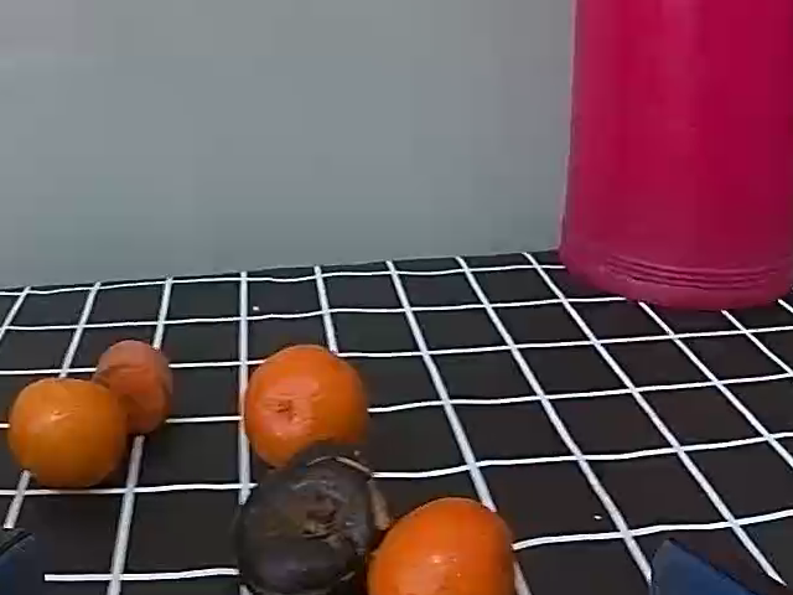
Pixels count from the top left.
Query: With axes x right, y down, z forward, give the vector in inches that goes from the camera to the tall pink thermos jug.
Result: (6.6, -5.9, 15.6)
